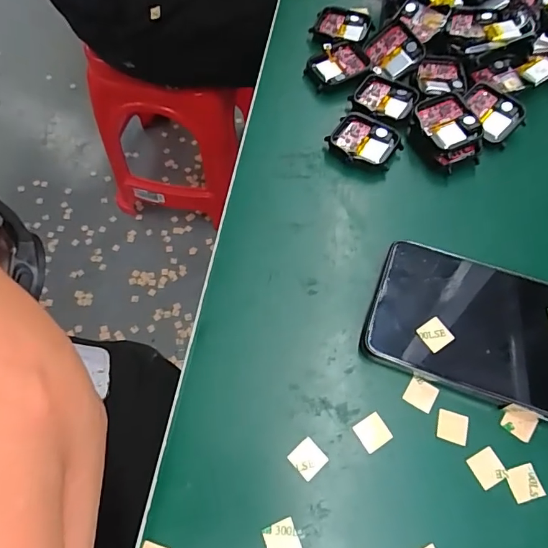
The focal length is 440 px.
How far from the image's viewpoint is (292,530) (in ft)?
0.693

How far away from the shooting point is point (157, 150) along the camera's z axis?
1236 millimetres

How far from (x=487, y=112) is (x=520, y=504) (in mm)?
254

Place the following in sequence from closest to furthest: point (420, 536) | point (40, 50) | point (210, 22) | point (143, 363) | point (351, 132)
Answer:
1. point (420, 536)
2. point (351, 132)
3. point (143, 363)
4. point (210, 22)
5. point (40, 50)

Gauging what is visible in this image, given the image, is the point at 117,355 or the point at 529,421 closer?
the point at 529,421

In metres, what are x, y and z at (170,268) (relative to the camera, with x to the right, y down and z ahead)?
(-0.251, -0.014, 1.069)

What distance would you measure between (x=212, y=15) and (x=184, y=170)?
586mm

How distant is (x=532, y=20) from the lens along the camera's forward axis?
34.0 cm

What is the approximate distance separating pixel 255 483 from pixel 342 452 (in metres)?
0.047

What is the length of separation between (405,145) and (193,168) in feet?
3.154

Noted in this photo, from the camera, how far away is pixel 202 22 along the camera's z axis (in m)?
0.648

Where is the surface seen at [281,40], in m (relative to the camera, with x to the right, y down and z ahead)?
(0.006, -0.196, 0.368)

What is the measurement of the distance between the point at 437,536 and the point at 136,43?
72.2 cm

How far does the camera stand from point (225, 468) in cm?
22.4

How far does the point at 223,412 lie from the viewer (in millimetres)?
235

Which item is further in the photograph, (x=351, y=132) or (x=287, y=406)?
(x=351, y=132)

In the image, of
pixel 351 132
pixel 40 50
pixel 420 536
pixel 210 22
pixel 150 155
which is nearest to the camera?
pixel 420 536

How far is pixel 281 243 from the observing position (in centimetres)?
28.2

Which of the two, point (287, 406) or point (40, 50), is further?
point (40, 50)

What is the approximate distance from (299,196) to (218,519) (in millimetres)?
197

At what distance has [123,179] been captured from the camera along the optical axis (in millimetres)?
1010

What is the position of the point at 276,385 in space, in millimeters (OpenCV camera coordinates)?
(1, 62, 243)

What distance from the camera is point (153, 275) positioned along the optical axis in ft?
3.482
